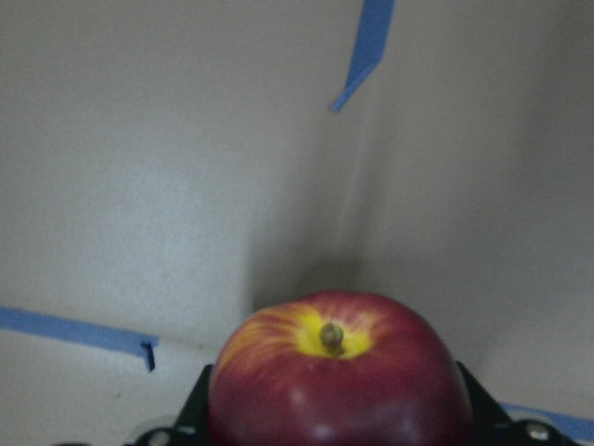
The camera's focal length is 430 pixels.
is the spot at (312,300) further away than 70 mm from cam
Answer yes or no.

yes

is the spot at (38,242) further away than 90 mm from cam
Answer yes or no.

yes

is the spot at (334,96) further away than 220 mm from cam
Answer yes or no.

no

